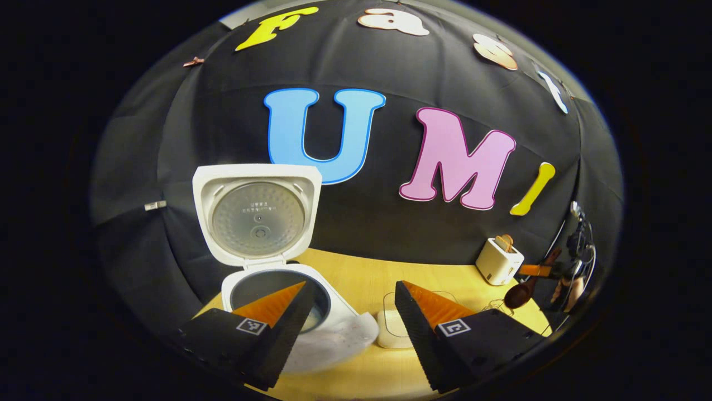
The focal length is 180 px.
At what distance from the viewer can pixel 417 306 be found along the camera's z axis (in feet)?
0.309

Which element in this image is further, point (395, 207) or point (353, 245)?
point (353, 245)

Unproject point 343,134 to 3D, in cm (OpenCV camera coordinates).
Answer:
(-3.2, -19.6, 43.9)

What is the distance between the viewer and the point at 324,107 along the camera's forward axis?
409 mm

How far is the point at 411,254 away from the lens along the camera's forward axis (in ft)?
2.114

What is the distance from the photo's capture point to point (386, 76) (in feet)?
1.170

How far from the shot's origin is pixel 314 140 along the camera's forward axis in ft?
1.487

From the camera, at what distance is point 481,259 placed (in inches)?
24.63

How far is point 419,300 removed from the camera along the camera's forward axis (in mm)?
102

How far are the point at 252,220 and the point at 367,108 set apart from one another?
0.396 metres

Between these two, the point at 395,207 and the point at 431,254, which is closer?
the point at 395,207

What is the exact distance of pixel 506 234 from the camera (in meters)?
0.561

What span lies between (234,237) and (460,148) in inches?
23.73

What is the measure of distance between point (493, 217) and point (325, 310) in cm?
64.5

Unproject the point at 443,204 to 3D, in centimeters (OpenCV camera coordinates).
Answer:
(27.5, 1.4, 51.8)

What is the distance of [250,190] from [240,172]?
0.045 m

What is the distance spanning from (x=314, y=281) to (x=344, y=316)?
0.115 metres

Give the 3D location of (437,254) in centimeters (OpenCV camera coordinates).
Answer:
(32.6, 24.1, 63.4)

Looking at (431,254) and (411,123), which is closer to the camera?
(411,123)

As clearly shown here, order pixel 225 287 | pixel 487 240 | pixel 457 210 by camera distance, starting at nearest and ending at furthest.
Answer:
pixel 225 287, pixel 457 210, pixel 487 240

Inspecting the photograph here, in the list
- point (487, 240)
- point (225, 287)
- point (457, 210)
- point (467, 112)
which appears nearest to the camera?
point (225, 287)

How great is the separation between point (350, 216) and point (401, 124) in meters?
0.348

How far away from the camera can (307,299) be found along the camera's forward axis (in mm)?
125
